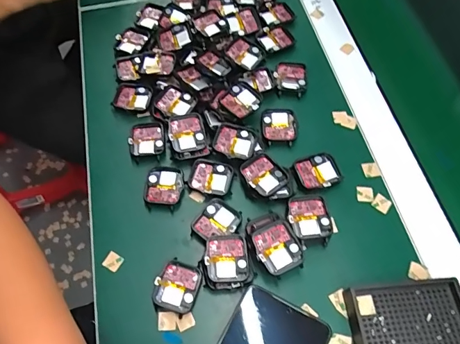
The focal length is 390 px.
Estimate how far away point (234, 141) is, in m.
0.408
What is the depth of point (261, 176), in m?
0.385
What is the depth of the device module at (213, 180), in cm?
40.3
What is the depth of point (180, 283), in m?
0.348
